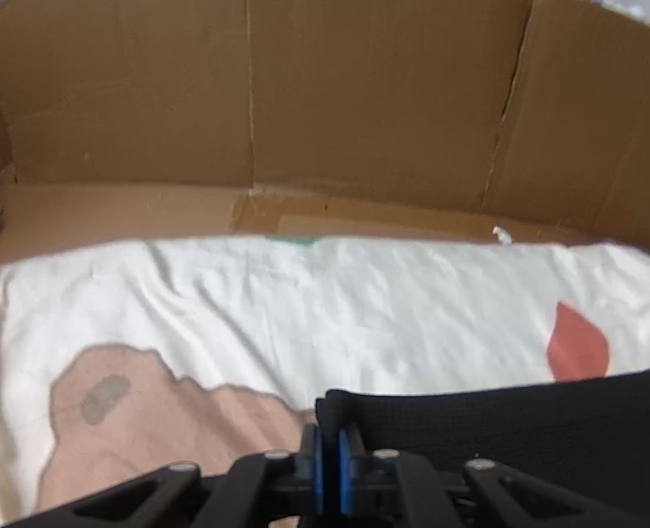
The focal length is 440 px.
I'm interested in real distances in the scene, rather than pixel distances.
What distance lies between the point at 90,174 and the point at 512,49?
16.02 inches

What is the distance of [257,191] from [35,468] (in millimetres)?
293

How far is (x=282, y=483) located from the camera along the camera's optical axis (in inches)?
3.62

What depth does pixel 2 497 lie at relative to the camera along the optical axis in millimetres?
143

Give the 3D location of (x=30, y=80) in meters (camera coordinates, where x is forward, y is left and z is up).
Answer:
(0.337, 0.293, 0.200)

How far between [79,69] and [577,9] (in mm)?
418

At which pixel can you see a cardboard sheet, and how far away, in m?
[330, 93], 0.331 m

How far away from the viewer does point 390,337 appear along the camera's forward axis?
0.25m

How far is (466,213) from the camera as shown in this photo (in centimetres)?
37.7

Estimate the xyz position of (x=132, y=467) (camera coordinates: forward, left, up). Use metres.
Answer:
(0.174, 0.092, -0.093)

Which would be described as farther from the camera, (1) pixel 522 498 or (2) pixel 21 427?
(2) pixel 21 427

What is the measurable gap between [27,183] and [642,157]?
628 millimetres

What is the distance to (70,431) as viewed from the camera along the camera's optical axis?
0.18 m

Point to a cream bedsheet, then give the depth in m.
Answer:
[213, 317], 0.244 m

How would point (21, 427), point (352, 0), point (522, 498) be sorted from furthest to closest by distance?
point (352, 0)
point (21, 427)
point (522, 498)

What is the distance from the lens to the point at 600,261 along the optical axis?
0.990 feet

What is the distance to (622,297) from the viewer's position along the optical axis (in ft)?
0.91

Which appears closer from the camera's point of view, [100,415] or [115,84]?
[100,415]

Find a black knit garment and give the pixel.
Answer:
(566, 434)

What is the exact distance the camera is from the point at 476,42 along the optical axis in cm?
28.0
